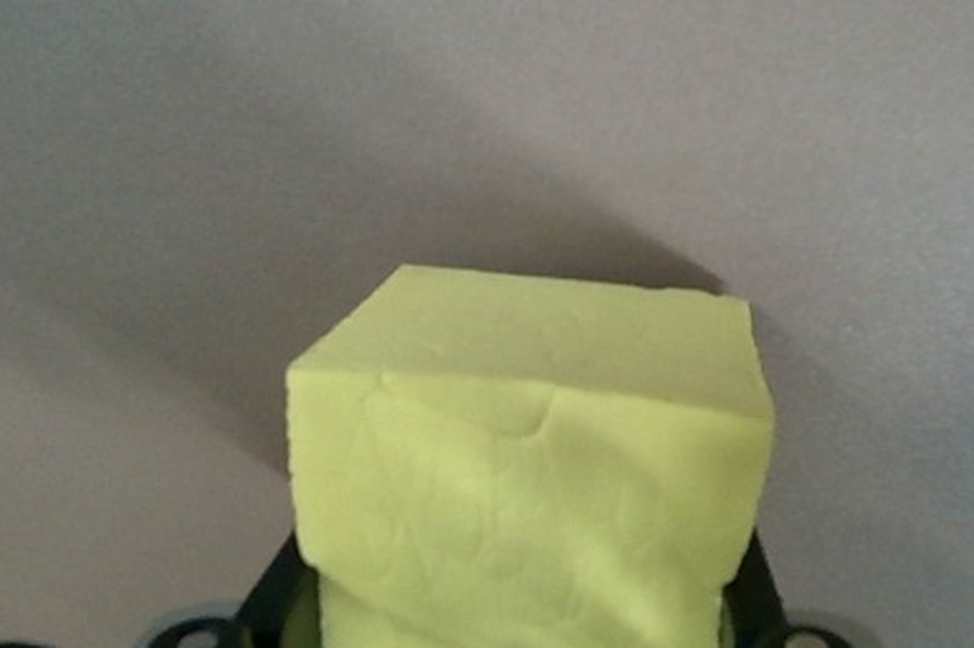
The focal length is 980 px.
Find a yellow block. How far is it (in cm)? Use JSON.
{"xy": [527, 456], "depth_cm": 12.7}
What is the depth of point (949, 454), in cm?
19.1
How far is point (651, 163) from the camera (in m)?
0.184
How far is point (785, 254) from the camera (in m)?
0.186
